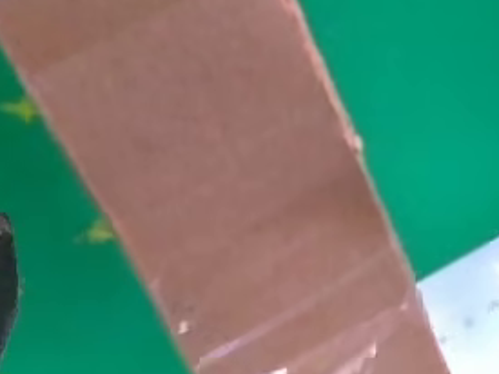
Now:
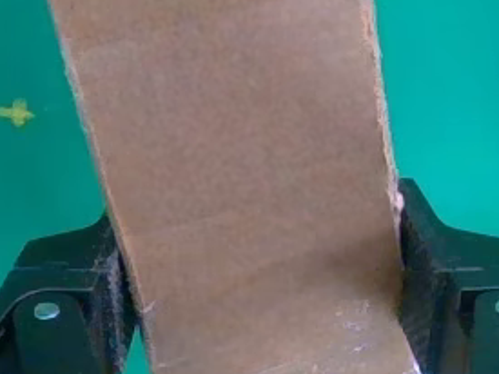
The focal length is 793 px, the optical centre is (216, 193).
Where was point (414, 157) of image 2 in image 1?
[410, 145]
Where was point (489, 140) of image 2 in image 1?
[479, 129]
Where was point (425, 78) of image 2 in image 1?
[415, 70]
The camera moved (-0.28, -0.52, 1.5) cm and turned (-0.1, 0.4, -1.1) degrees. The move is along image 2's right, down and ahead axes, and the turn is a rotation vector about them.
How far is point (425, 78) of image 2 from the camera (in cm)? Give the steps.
Same point in image 1: (415, 70)
Lens distortion: small
Corrected for the turn = (415, 70) rotated by (0.1, -0.4, 1.1) degrees = (412, 73)
Disparity in x = 412 - 425 = -13 px
Pixels from centre = 412 - 216 = 196 px
Depth = (focal length · move right - pixels from centre · move ahead) / disparity = (793 · (-0.28) - 196 · 1.5) / (-13) = (-222.04 - 294) / (-13) = -516.04 / (-13) = 39.7 cm
